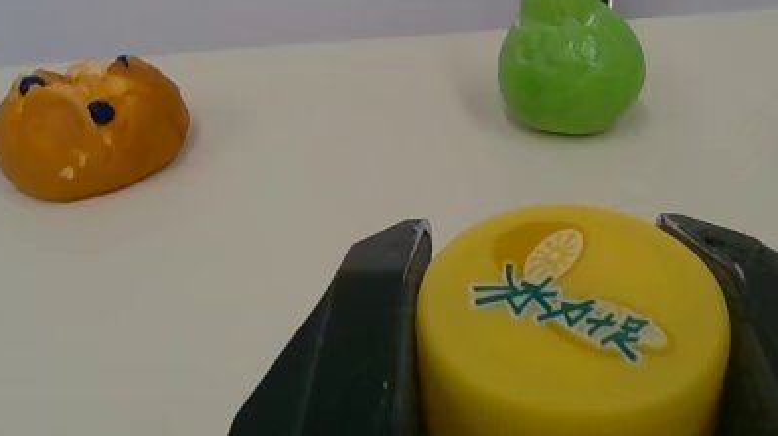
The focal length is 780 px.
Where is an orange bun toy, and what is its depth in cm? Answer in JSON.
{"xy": [89, 127], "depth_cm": 34.0}
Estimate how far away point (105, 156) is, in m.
0.343
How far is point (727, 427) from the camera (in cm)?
7.2
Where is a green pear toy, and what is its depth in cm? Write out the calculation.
Location: (571, 54)
Edges: (510, 28), (644, 75)
Apparent span = √((644 - 510)² + (75 - 28)²) = 142 px
Actual span ≈ 7.1 cm
Distance from the camera = focal length · actual span / apparent span = 780 · 7.1 / 142 = 39.0 cm
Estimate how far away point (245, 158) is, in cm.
37.8
